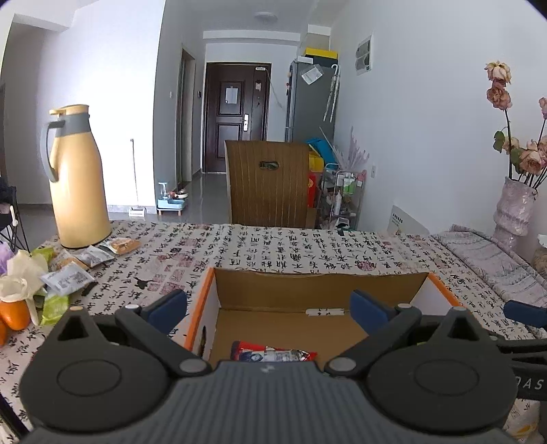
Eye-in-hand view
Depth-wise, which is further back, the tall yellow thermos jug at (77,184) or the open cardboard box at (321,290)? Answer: I think the tall yellow thermos jug.
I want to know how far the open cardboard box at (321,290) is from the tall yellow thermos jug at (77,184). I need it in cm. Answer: That's roughly 50.7 cm.
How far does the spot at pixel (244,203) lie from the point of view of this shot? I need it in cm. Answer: About 112.0 cm.
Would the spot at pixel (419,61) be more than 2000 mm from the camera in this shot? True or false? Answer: false
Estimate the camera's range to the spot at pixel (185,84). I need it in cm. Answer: 330.4 cm, roughly.
